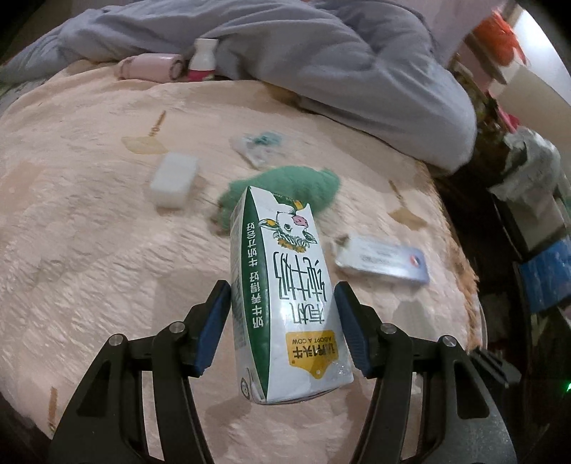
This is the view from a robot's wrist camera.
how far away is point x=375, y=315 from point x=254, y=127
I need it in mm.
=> Around 311 mm.
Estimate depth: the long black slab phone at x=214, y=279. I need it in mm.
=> Not found.
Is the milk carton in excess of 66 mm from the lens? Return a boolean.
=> True
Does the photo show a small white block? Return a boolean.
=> True
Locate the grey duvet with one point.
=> x=321, y=61
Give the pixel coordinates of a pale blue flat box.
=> x=385, y=261
